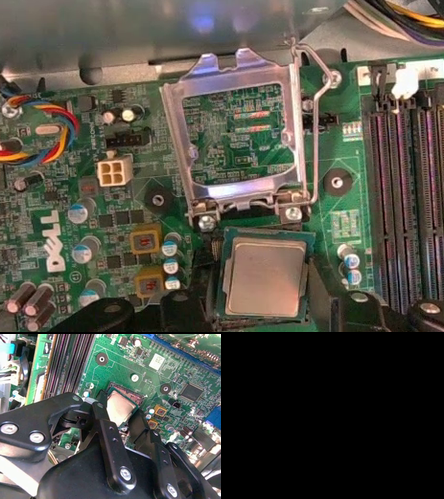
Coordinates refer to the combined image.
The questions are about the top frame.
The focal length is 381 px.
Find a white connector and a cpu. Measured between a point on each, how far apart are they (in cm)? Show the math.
White connector: at (114, 172), depth ≈ 14.7 cm
Cpu: at (264, 280), depth ≈ 15.1 cm
Offset across the image ≈ 7.3 cm
Depth offset = 15.1 − 14.7 = 0.4 cm
Straight-line distance = √(offset across the image² + depth offset²) = √(7.3² + 0.4²) = 7.3 cm
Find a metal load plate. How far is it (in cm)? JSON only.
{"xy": [241, 127], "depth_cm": 15.9}
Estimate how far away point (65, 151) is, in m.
0.158
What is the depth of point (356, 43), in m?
0.168
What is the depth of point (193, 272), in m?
0.139
